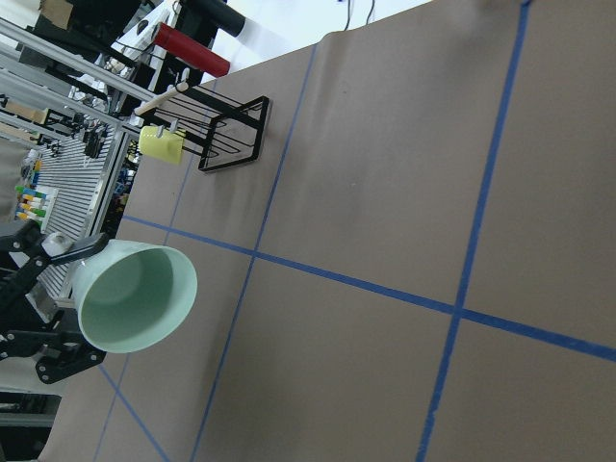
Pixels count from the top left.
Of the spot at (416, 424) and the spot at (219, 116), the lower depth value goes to the spot at (416, 424).
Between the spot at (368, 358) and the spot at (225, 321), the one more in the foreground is the spot at (368, 358).
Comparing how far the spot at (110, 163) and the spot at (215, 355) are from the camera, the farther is the spot at (110, 163).
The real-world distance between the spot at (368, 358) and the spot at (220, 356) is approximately 33.3 centimetres.
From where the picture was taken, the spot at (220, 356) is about 76.3 centimetres away.
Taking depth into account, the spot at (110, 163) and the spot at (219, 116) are 111.8 centimetres apart.
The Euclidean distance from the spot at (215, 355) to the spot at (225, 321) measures 6.1 centimetres.
